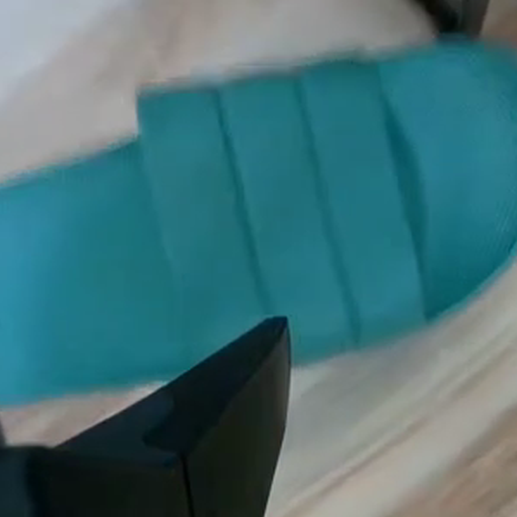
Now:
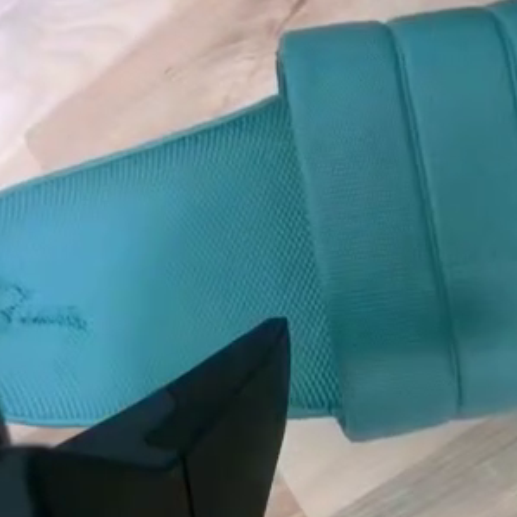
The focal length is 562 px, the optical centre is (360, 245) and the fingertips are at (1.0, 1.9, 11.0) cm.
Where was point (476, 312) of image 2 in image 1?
[287, 300]
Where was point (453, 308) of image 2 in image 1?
[272, 299]
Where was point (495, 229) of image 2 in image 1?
[298, 240]
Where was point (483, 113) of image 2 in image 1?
[287, 152]
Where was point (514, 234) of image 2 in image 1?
[312, 243]
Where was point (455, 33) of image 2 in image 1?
[267, 93]
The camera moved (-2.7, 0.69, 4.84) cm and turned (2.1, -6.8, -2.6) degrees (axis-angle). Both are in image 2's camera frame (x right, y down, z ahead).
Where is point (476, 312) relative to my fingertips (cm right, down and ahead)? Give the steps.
Match in image 1: (287, 300)
Lens distortion: small
Without the rotation = (287, 300) rotated by (-2.1, 6.8, 2.6) degrees = (351, 318)
Disparity in x = 351 - 476 = -125 px
Pixels from centre = 351 - 360 = -9 px
Depth = (focal length * move right - pixels from centre * move ahead) / disparity = (562 * (-2.7) - (-9) * 4.84) / (-125) = (-1517.4 - (-43.56)) / (-125) = -1473.84 / (-125) = 11.8 cm
Right of the camera = (x - centre x) * depth / focal length = (476 - 360) * 11.8 / 562 = 2.4 cm
Down from the camera = (y - centre y) * depth / focal length = (312 - 245) * 11.8 / 562 = 1.4 cm
From the fingertips = (right, down, depth) - fingertips = (2.4, 1.4, 11.8) - (1.0, 1.9, 11.0) = (1.4, -0.5, 0.8) cm
Would the fingertips close on that exact spot? maybe
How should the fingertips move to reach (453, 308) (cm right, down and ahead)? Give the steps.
Match in image 1: (272, 299)
Lens distortion: small
Without the rotation = (272, 299) rotated by (-2.1, 6.8, 2.6) degrees = (336, 317)
Disparity in x = 336 - 453 = -117 px
Pixels from centre = 336 - 360 = -24 px
Depth = (focal length * move right - pixels from centre * move ahead) / disparity = (562 * (-2.7) - (-24) * 4.84) / (-117) = (-1517.4 - (-116.16)) / (-117) = -1401.24 / (-117) = 12.0 cm
Right of the camera = (x - centre x) * depth / focal length = (453 - 360) * 12.0 / 562 = 2.0 cm
Down from the camera = (y - centre y) * depth / focal length = (308 - 245) * 12.0 / 562 = 1.3 cm
From the fingertips = (right, down, depth) - fingertips = (2.0, 1.3, 12.0) - (1.0, 1.9, 11.0) = (1.0, -0.6, 1.0) cm
Would the fingertips close on that exact spot? maybe
